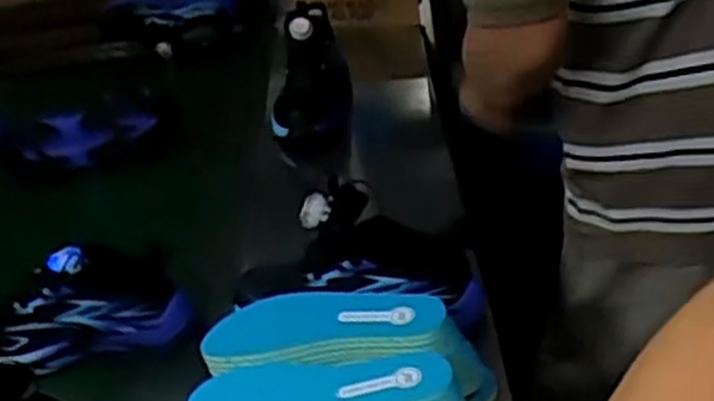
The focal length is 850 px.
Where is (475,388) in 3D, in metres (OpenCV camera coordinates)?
(0.093, 0.149, 0.658)

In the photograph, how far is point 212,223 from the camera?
1.152 metres

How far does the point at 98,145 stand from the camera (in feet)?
3.725

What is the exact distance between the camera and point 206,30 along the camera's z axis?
54.31 inches

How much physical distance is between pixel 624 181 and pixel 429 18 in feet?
1.654

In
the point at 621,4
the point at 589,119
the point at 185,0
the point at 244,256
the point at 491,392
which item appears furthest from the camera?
the point at 185,0

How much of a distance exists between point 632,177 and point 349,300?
13.85 inches

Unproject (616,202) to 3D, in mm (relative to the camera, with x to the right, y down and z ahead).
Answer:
(275, 2, 881)

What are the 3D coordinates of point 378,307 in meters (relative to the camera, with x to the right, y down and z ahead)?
(0.017, 0.085, 0.671)

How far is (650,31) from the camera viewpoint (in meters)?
0.762

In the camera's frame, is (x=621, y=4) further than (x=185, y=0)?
No

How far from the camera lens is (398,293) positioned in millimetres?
694

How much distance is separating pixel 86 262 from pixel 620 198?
1.737 ft

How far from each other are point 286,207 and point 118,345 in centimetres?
34.7

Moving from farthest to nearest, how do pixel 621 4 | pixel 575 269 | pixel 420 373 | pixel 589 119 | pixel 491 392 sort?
pixel 575 269
pixel 589 119
pixel 621 4
pixel 491 392
pixel 420 373

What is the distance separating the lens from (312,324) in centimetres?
66.7

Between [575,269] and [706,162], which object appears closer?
[706,162]

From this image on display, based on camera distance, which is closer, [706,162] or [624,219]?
[706,162]

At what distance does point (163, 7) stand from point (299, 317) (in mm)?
887

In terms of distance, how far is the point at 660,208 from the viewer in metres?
0.851

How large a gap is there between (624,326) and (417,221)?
29.3cm

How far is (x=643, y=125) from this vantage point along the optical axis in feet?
2.648

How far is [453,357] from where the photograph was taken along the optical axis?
65.0 centimetres
